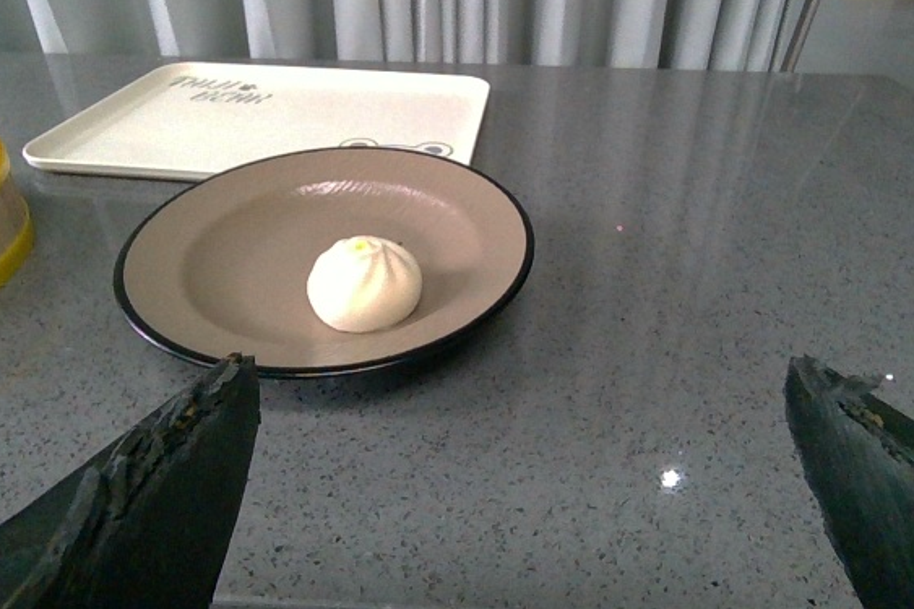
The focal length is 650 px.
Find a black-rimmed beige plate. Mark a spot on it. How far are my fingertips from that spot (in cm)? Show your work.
Where the fingertips would meet: at (507, 374), depth: about 10.0 cm
Black-rimmed beige plate: at (213, 270), depth: about 36.7 cm
Forward = object depth - fingertip depth = 36.7 - 10.0 = 26.7 cm
Right of the fingertips: about -14.6 cm
Down from the fingertips: about 0.1 cm
Distance = sqrt(forward^2 + right^2 + down^2) = sqrt(26.7^2 + (-14.6)^2 + 0.1^2) = 30.4 cm
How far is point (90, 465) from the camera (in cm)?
7.2
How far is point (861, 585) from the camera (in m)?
0.084
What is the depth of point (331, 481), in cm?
27.3
